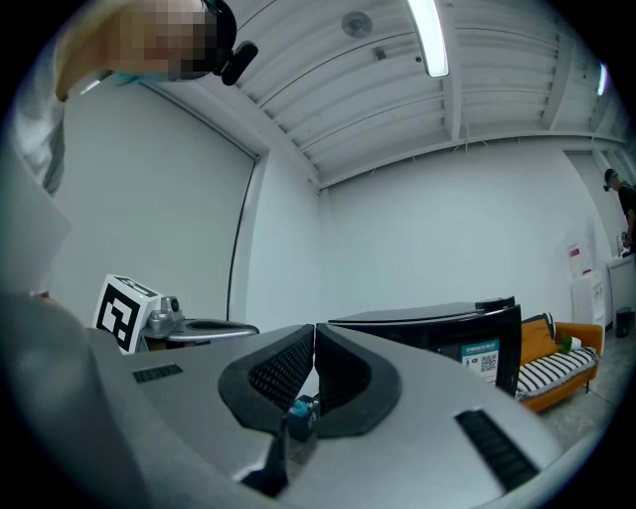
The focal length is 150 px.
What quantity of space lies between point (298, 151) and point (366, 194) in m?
1.065

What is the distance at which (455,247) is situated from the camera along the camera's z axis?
120.2 cm

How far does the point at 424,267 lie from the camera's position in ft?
4.363

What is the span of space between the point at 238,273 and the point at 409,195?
1969 millimetres

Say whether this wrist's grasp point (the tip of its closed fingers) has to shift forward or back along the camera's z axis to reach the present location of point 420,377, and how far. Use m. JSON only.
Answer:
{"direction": "back", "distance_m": 0.052}

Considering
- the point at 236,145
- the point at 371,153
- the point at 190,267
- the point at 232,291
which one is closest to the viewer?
the point at 190,267

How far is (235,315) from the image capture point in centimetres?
93.2

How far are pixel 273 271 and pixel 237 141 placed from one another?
4.671ft

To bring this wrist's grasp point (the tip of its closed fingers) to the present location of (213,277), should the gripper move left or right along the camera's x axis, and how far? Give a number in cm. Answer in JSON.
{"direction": "left", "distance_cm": 77.8}

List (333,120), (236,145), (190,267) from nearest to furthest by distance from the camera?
1. (190,267)
2. (236,145)
3. (333,120)

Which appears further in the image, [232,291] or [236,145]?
[236,145]

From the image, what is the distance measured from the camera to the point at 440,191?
1.386 metres

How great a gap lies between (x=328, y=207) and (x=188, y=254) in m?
1.760

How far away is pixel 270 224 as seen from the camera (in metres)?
1.240

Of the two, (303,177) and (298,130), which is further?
(303,177)

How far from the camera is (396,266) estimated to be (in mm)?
1490

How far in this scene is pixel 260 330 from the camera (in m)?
0.935

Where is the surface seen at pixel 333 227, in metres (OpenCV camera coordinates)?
(0.185, -0.334, 2.037)

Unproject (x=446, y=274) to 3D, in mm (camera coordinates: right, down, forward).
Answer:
(1236, 230, 1198)

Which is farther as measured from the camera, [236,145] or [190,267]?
[236,145]

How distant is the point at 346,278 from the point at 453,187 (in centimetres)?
168.5

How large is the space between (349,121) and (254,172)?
122.3cm

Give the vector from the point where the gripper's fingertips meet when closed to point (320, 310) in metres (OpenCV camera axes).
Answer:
(0.013, 0.615, 1.512)

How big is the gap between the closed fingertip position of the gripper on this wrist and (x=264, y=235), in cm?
116.0

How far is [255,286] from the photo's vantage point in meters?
0.995

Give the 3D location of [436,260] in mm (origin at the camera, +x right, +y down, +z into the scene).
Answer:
(1173, 97, 1282)

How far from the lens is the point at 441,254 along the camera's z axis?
49.92 inches
